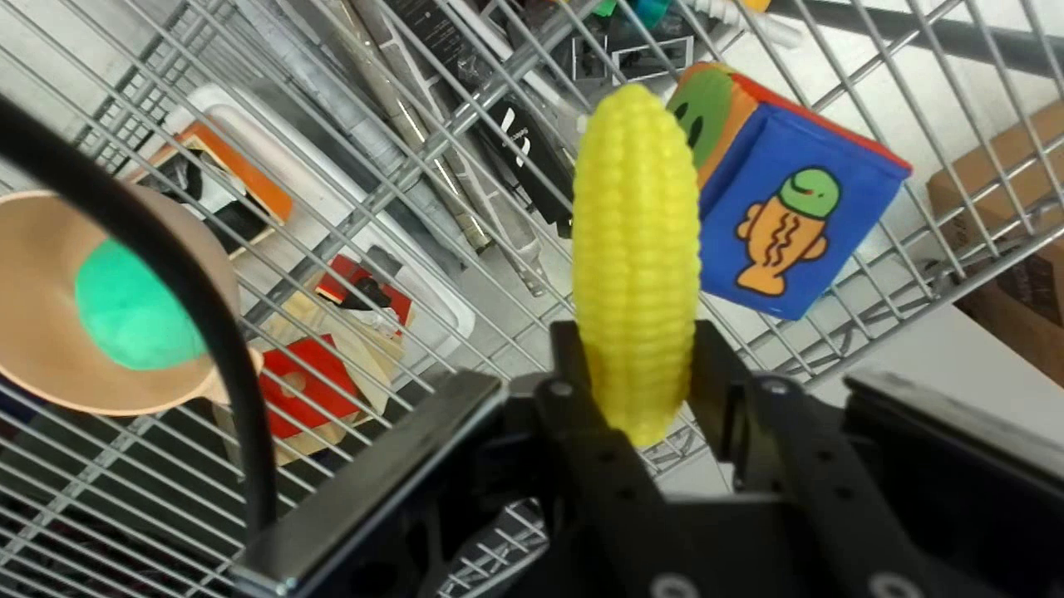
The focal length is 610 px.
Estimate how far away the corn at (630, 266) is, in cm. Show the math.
Actual span ≈ 3.2 cm
Opposite edges: (572, 266), (699, 266)
Span in pixels = 699 - 572 = 127 px
Depth = focal length × actual span / span in pixels = 610 × 3.2 / 127 = 15.4 cm
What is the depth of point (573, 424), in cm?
10.9
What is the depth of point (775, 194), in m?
0.255
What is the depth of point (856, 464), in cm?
9.6
